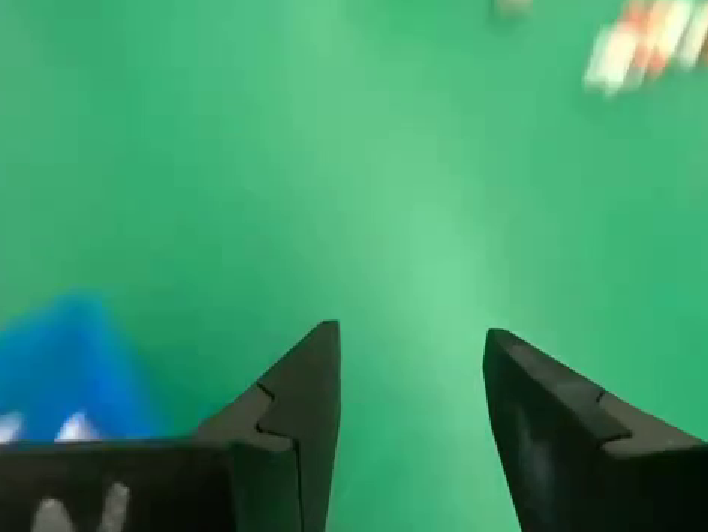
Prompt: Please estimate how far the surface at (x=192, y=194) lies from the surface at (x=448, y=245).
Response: Somewhere around 5.5 inches.

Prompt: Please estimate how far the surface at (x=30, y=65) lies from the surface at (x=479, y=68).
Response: Somewhere around 10.2 inches.

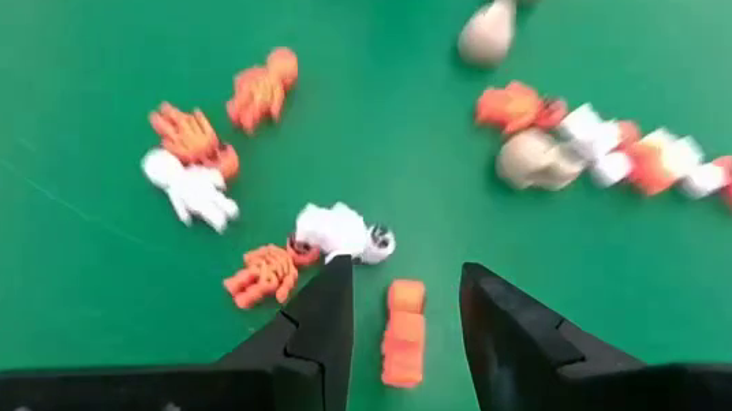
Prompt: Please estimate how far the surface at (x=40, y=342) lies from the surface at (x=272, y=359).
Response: Somewhere around 4.7 inches.

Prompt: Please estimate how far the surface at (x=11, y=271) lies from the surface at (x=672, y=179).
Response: Somewhere around 9.6 inches.

